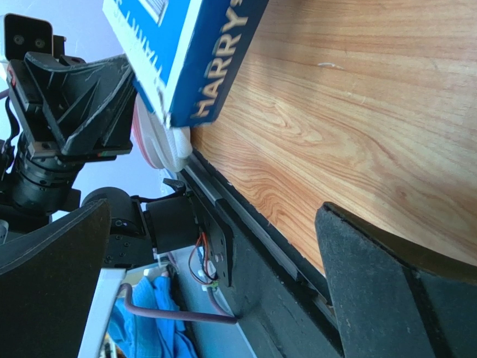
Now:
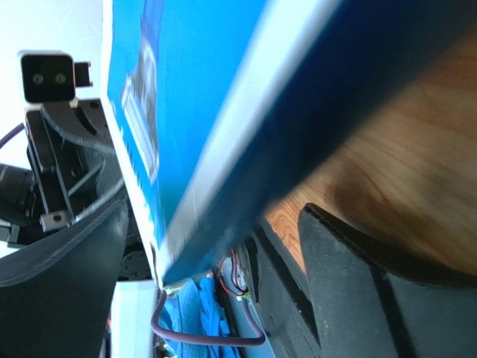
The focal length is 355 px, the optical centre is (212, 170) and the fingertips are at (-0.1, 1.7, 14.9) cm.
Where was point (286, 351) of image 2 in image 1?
[262, 325]
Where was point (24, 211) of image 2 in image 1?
out of view
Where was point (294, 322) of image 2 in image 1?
[274, 294]
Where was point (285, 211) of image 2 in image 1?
[276, 189]
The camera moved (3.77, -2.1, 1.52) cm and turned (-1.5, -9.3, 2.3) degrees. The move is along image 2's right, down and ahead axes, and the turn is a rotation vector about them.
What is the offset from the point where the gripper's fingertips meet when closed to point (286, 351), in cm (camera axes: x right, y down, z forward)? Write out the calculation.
In image 1: (262, 325)
Lens distortion: small
With the camera's turn undone = (262, 325) rotated by (1.5, 9.3, -2.3) degrees = (328, 316)
Parallax in x = 328 − 286 = 42 px
Pixels from centre = 328 − 212 = 116 px
Depth = (focal length × move right − pixels from centre × move ahead) / parallax = (355 × 3.77 − 116 × 1.52) / 42 = (1338.35 − 176.32) / 42 = 1162.03 / 42 = 27.7 cm
Right of the camera = (x − centre x) × depth / focal length = (286 − 212) × 27.7 / 355 = 5.8 cm
Down from the camera = (y − centre y) × depth / focal length = (351 − 170) × 27.7 / 355 = 14.1 cm
From the fingertips = (right, down, depth) − fingertips = (5.8, 14.1, 27.7) − (-0.1, 1.7, 14.9) = (5.9, 12.4, 12.8) cm
Would closing now pinch that exact spot? no
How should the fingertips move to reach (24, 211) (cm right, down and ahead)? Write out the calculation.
In image 1: out of view, so can't triangulate
Estimated depth ≈ 32.2 cm
Right of the camera = (x − centre x) × depth / focal length = (24 − 212) × 32.2 / 355 = -17.1 cm
Down from the camera = (y − centre y) × depth / focal length = (211 − 170) × 32.2 / 355 = 3.7 cm
From the fingertips = (right, down, depth) − fingertips = (-17.1, 3.7, 32.2) − (-0.1, 1.7, 14.9) = (-17.0, 2.0, 17.3) cm
Would closing now pinch that exact spot? no
